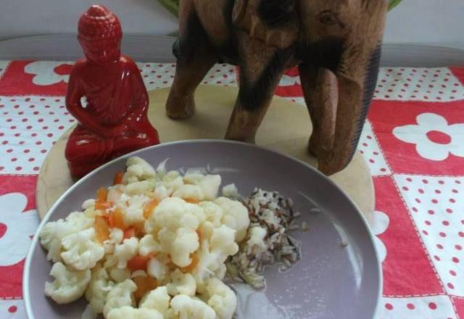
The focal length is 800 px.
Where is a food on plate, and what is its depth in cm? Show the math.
Pixel: (165, 244)
Endpoints: (48, 257), (291, 225)
Apparent size = √((291 − 48)² + (257 − 225)²) = 245 px
Real size ≈ 18.1 cm
Distance = focal length × real size ÷ apparent size = 800 × 18.1 ÷ 245 = 59.1 cm
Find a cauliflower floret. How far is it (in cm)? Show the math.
Pixel: (61, 232)
Endpoints: (44, 247), (84, 214)
Apparent size = √((84 − 44)² + (247 − 214)²) = 52 px
Real size ≈ 3.9 cm
Distance = focal length × real size ÷ apparent size = 800 × 3.9 ÷ 52 = 60.0 cm
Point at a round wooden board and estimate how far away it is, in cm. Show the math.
Pixel: (212, 126)
Endpoints: (53, 146), (360, 155)
Apparent size = √((360 − 53)² + (155 − 146)²) = 307 px
Real size ≈ 29.0 cm
Distance = focal length × real size ÷ apparent size = 800 × 29.0 ÷ 307 = 75.6 cm
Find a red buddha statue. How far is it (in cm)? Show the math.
Pixel: (104, 98)
Endpoints: (103, 6), (106, 162)
Apparent size = √((106 − 103)² + (162 − 6)²) = 156 px
Real size ≈ 12.9 cm
Distance = focal length × real size ÷ apparent size = 800 × 12.9 ÷ 156 = 66.2 cm
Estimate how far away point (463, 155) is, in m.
0.777
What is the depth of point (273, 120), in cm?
77.0
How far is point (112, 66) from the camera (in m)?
0.646
